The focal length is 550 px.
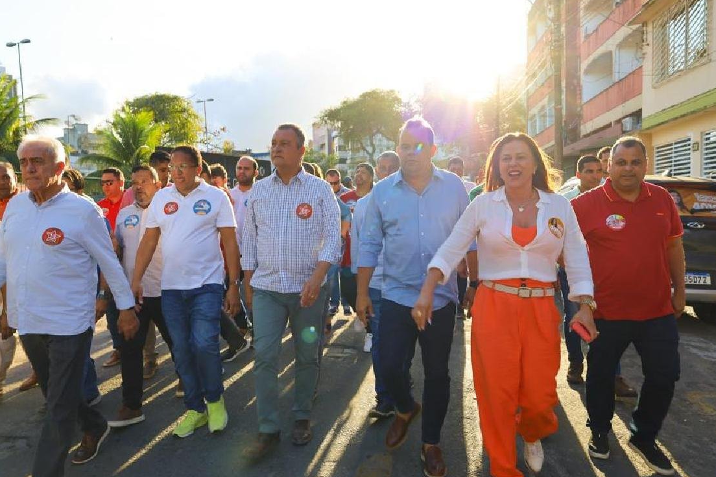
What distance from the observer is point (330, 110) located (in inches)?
2680

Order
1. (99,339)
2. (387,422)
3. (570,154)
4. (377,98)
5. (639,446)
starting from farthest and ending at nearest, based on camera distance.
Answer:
(377,98)
(570,154)
(99,339)
(387,422)
(639,446)

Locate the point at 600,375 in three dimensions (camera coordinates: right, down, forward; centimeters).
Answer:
(153, 86, 341)

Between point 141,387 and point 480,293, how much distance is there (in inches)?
108

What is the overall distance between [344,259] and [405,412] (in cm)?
308

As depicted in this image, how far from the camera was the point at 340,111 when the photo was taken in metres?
66.1

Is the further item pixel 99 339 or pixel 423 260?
pixel 99 339

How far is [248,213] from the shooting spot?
385 centimetres

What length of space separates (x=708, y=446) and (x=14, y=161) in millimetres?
26127

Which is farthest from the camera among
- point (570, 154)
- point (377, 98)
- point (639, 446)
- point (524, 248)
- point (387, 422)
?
point (377, 98)

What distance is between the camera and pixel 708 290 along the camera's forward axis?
259 inches

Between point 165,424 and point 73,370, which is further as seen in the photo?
point 165,424

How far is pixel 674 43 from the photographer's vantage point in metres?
15.6

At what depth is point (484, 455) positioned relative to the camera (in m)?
3.43

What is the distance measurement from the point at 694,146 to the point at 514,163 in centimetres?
1443

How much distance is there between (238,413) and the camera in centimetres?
426

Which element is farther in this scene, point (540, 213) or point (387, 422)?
point (387, 422)

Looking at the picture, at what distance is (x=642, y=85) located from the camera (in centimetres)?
1792

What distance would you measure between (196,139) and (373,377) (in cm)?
4379

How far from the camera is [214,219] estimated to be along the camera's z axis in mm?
4023

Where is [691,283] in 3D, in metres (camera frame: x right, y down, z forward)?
(4.05, 0.54, 6.59)

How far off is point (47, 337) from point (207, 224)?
131cm

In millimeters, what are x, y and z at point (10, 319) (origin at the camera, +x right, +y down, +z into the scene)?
(-1979, 462, 3118)
